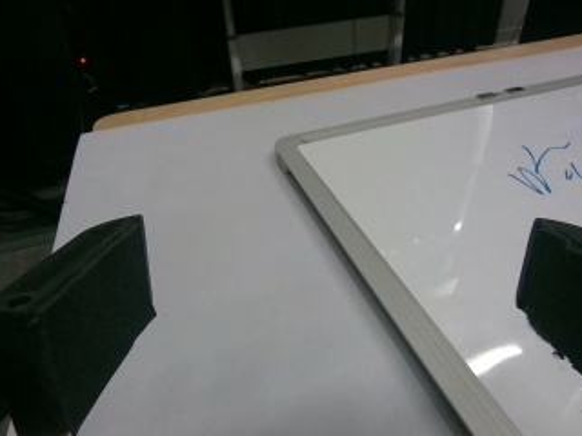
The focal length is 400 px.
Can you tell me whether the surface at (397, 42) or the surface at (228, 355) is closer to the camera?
surface at (228, 355)

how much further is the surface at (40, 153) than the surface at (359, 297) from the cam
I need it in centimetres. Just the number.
94.8

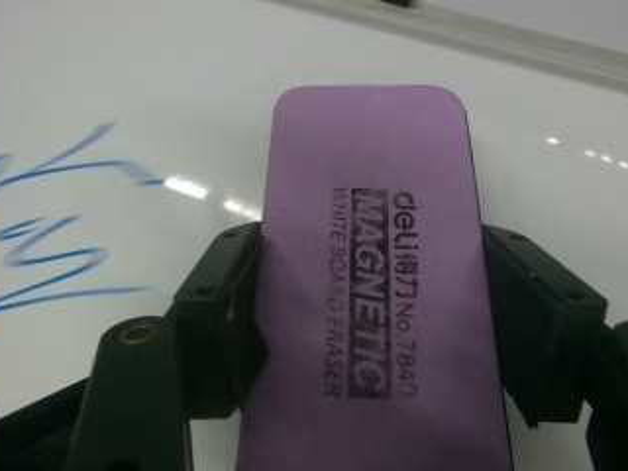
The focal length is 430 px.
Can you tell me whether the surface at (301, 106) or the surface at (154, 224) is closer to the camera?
surface at (301, 106)

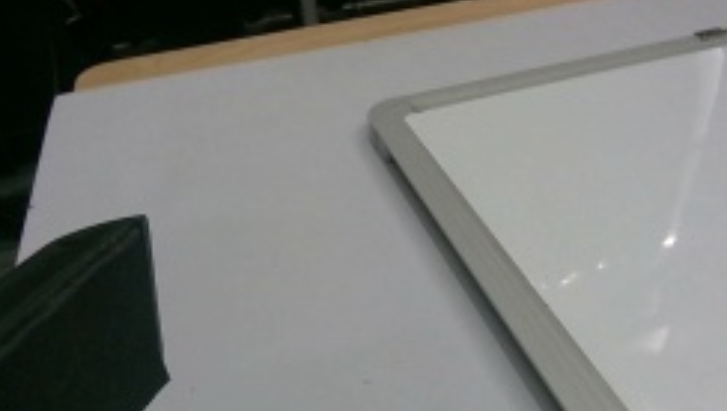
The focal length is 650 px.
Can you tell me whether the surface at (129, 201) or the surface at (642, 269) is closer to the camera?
surface at (642, 269)

